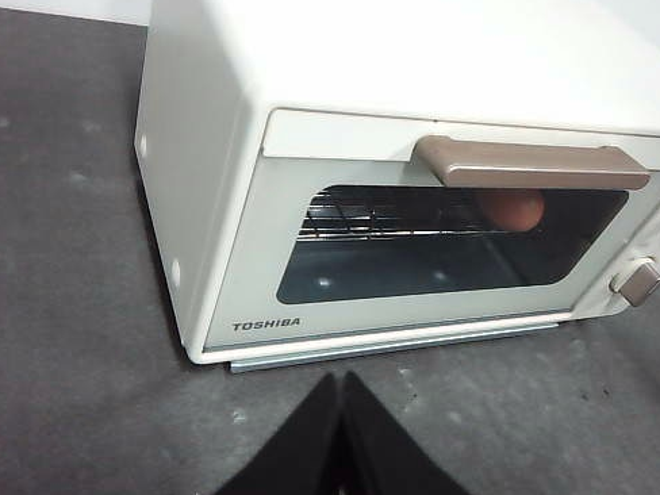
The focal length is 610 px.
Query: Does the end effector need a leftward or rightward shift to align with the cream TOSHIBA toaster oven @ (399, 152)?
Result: Right
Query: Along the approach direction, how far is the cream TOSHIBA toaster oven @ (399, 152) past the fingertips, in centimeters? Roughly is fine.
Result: 18 centimeters
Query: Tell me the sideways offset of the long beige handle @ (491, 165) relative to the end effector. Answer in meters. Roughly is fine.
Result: Right by 0.07 meters
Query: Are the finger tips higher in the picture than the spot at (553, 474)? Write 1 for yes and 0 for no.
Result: 1
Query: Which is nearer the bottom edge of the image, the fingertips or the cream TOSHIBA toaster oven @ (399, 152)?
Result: The fingertips
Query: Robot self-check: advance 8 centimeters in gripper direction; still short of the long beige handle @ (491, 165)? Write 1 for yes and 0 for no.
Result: 1
